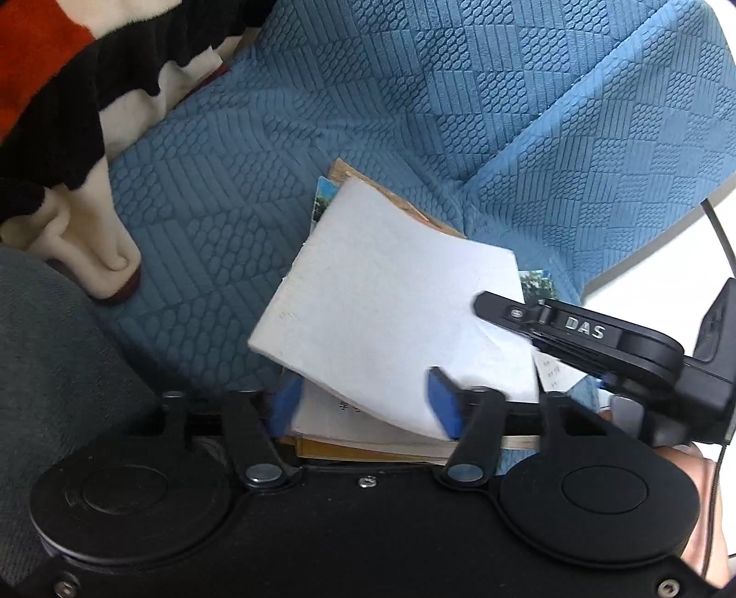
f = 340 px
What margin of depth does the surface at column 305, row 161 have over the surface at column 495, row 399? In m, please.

about 0.232m

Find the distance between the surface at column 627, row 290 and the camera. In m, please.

about 0.594m

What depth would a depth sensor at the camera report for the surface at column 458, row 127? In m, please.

about 0.421m

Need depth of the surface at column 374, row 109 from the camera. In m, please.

about 0.412m

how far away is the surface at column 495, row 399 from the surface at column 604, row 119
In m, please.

about 0.453m

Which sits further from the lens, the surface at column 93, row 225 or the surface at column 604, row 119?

the surface at column 604, row 119

